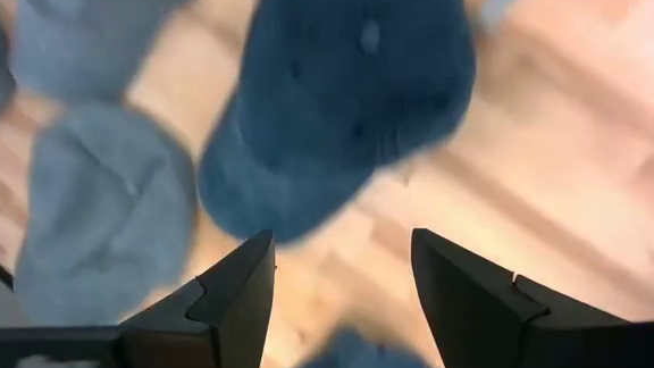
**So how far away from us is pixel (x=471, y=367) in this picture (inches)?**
3.0

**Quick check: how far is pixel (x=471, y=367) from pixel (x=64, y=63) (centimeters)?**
39.7

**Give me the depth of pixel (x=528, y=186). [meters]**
0.296

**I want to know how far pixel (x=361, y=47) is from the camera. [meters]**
0.309

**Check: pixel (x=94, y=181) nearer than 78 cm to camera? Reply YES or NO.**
YES

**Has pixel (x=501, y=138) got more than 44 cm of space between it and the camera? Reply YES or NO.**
NO

